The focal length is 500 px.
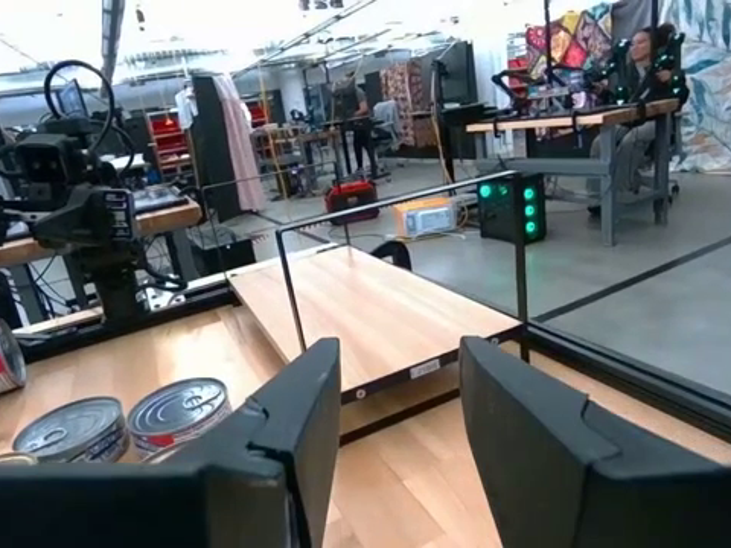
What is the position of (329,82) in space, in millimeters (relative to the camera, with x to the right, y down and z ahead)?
(-352, -1868, 4847)

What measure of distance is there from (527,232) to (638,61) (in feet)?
4.348

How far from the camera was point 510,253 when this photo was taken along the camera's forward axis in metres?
3.365

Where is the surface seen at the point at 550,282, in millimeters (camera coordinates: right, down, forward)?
(1025, 46, 2785)

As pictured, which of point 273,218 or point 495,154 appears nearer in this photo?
point 495,154

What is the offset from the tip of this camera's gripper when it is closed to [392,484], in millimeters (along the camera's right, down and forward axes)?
(10, 124, 227)

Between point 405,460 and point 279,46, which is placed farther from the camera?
point 279,46

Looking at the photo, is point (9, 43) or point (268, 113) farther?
point (268, 113)

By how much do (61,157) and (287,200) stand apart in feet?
14.480

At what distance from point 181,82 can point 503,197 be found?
9.833ft

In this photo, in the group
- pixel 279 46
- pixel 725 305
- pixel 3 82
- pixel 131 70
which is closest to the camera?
pixel 725 305

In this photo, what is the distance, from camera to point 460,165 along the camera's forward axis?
4.377m

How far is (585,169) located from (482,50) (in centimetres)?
193.3

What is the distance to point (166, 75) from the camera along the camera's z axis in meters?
4.327

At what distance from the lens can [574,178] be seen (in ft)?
11.648

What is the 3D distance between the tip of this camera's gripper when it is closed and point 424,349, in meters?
0.313

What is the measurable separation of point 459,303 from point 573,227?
3.472 metres

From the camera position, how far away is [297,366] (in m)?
0.089

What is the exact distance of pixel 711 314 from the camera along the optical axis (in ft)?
7.105

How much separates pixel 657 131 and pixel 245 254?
9.074 ft

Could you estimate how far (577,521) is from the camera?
61mm

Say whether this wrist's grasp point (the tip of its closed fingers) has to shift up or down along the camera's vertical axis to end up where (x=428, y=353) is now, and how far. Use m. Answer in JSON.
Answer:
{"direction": "down", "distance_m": 0.047}

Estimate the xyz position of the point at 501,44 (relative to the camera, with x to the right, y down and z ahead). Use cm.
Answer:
(119.9, -202.0, 439.4)

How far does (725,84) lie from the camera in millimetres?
4053

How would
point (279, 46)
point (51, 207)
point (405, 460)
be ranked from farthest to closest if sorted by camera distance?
point (279, 46), point (51, 207), point (405, 460)

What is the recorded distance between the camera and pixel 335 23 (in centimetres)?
481.4

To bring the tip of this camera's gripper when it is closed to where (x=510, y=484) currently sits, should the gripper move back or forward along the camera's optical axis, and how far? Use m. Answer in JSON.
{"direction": "back", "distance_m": 0.028}
